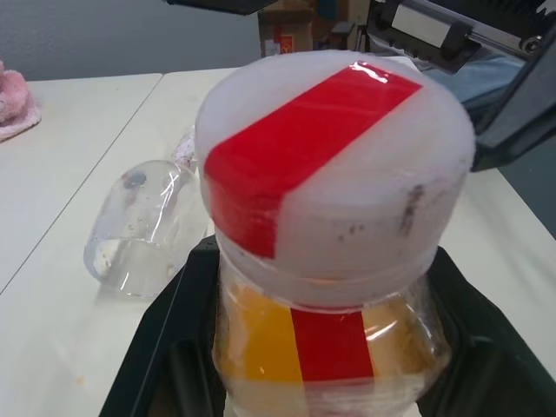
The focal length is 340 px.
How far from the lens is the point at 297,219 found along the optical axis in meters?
0.063

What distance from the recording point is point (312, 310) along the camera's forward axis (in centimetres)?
6.3

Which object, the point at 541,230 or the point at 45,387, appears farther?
the point at 541,230

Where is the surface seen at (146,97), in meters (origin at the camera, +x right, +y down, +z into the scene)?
(-0.194, -0.167, 0.511)

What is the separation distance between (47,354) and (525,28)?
278mm

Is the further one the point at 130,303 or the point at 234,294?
the point at 130,303

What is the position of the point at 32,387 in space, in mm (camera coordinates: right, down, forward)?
(-138, 101, 192)

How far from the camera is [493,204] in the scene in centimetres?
27.7

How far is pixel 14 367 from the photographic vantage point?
20.2 centimetres

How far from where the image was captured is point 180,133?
411mm

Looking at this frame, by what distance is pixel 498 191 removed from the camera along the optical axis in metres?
0.288

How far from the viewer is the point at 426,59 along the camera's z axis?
0.399 ft

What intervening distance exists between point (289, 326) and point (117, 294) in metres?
0.212

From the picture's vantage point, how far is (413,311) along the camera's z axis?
6.5cm

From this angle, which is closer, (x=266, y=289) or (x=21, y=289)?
(x=266, y=289)

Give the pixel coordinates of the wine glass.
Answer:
[142, 231]

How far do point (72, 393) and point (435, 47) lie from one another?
0.241m

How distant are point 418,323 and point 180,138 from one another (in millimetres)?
380
